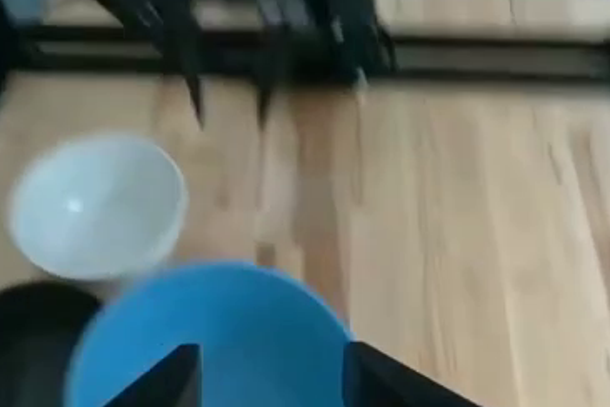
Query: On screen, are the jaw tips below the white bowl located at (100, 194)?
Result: yes
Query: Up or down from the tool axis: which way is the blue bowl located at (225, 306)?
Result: down
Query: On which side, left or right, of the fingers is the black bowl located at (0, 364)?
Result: left
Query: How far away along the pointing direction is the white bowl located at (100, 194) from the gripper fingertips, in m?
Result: 0.416m
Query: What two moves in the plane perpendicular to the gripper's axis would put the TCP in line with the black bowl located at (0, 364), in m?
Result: left by 0.198m; down by 0.170m
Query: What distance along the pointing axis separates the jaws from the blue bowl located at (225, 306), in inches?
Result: 7.5in
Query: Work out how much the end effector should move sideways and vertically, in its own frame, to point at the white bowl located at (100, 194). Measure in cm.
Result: left by 13.4cm; down by 5.5cm
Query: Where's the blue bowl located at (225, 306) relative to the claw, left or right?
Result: left
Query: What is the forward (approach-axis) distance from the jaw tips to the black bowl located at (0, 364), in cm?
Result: 29.2cm
